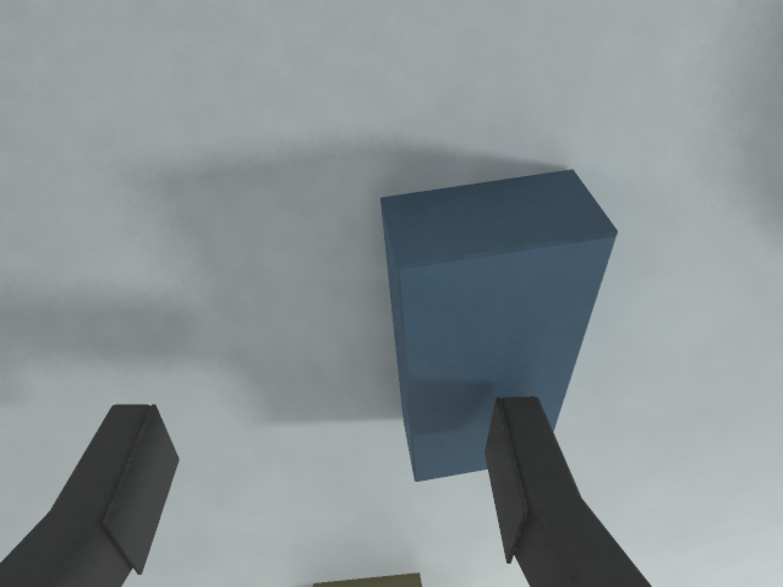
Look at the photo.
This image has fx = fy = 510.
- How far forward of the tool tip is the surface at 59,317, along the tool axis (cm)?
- 1.1 centimeters.
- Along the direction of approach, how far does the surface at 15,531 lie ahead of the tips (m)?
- 0.015 meters.
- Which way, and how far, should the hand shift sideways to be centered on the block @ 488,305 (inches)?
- Right: 1.2 inches.
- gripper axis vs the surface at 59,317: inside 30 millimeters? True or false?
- False.
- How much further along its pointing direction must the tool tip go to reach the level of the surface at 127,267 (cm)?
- 1.1 centimeters.
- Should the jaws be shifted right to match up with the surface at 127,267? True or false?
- False.
